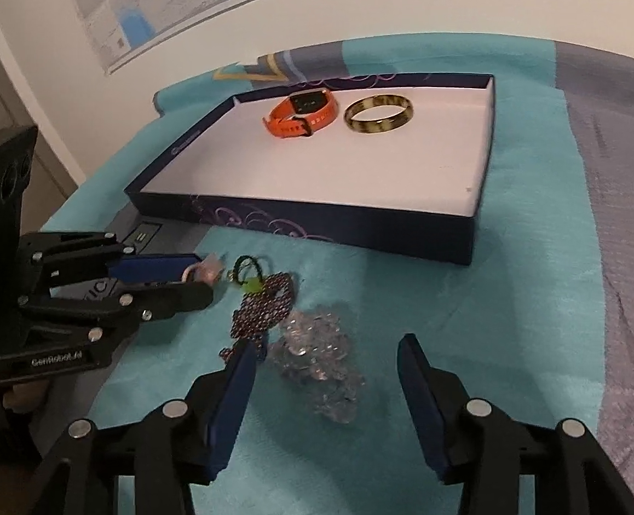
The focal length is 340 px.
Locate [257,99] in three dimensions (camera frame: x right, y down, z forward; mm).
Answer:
(-72, -187, 363)

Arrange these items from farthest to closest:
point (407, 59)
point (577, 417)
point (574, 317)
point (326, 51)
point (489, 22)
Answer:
point (326, 51), point (407, 59), point (489, 22), point (574, 317), point (577, 417)

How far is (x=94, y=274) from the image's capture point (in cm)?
17.3

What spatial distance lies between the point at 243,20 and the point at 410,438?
532mm

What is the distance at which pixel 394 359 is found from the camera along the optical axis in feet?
0.45

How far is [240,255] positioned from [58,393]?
17.9 centimetres

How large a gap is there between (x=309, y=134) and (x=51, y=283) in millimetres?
239

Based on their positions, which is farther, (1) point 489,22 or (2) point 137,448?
(1) point 489,22

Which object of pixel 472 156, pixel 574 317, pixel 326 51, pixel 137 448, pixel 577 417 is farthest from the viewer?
pixel 326 51

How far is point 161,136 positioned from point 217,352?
433 millimetres

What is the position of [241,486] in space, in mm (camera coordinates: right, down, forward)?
(-32, 97, 115)

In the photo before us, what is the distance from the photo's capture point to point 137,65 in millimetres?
563

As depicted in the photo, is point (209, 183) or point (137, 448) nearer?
point (137, 448)

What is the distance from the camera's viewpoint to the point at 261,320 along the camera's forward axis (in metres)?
0.17

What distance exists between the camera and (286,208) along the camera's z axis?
7.30 inches

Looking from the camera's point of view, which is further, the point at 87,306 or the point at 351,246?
the point at 351,246

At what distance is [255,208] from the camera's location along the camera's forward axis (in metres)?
0.20

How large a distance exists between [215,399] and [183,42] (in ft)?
2.02

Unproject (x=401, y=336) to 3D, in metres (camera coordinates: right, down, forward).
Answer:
(0.037, 0.035, 0.142)

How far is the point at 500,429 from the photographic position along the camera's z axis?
0.209 ft

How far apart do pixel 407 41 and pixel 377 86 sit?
10.6 cm

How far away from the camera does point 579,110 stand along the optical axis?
202 mm

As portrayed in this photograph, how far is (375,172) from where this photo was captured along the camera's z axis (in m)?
0.23
